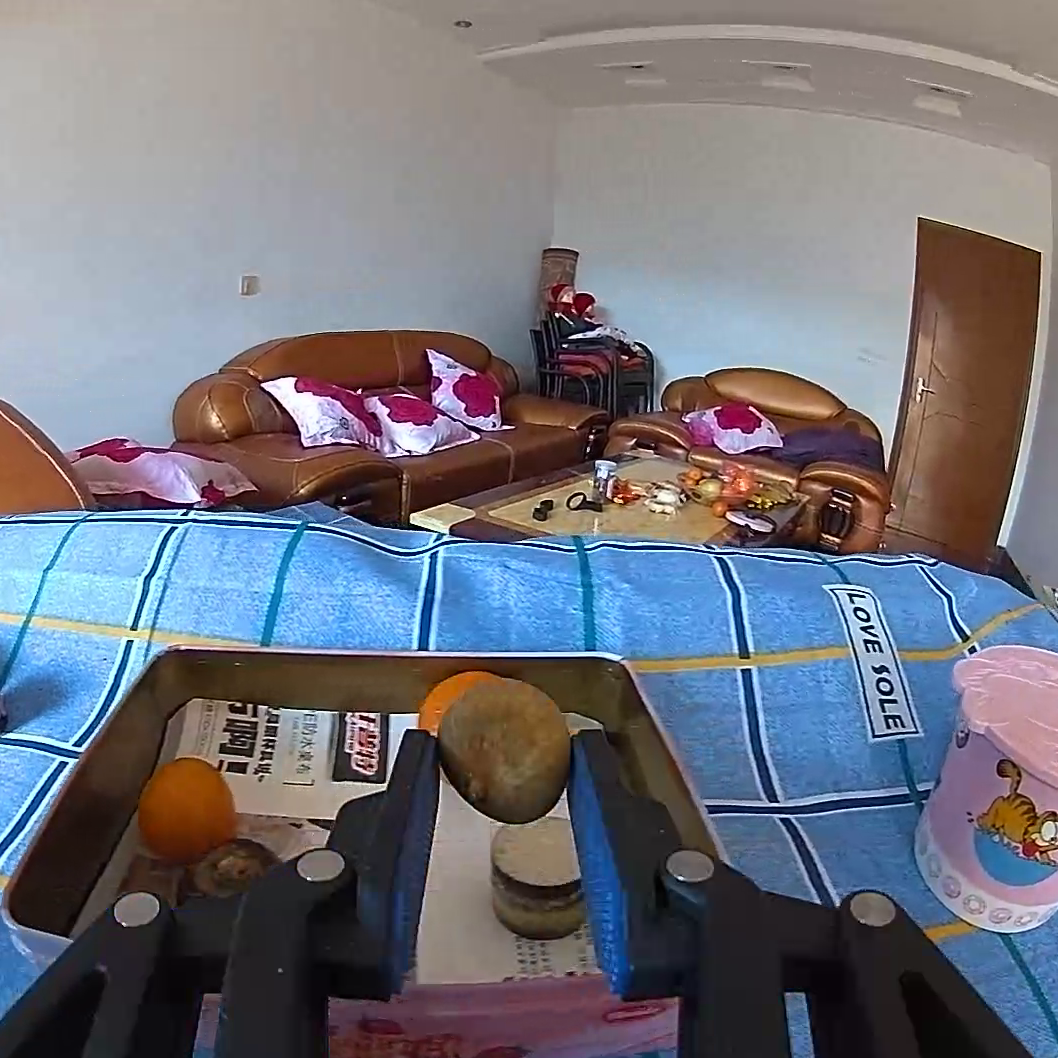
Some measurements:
Would the brown fruit at x=503, y=732 turn out too wide for fingers spreading to 0.06 m? Format: JSON
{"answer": false}

Toward the brown fruit at x=503, y=732: must the pink tin at x=1009, y=768 shift left or right in the frame? Format: JSON
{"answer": "left"}

